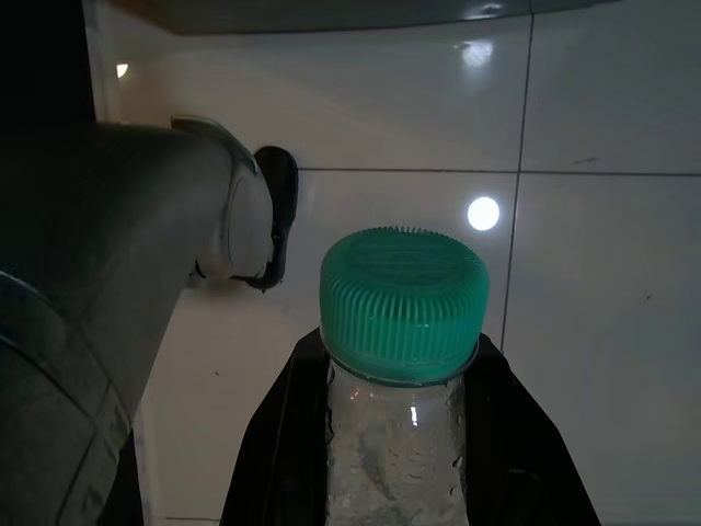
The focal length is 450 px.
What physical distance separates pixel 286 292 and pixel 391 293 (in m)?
0.557

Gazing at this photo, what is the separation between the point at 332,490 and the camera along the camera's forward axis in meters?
0.079

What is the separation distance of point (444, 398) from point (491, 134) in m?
0.574

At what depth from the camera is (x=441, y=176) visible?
604 mm

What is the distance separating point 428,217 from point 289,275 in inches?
8.25

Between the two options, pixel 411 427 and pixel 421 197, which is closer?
pixel 411 427

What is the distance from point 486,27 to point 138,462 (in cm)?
80.4

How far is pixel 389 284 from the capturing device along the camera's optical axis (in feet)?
0.221

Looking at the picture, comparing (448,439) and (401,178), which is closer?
(448,439)

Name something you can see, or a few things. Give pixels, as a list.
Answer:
- clear green-capped bottle [401,362]

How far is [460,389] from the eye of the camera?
0.077 metres

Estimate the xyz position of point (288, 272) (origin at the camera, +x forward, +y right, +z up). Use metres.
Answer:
(0.622, -0.088, -0.023)

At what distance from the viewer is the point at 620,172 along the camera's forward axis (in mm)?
574

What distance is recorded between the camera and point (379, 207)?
615mm

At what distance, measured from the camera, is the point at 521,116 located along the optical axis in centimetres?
58.8

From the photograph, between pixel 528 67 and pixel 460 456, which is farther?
pixel 528 67

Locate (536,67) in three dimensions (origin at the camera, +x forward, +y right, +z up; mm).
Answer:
(578, 243, 247)

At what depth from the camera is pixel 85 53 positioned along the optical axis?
0.567m
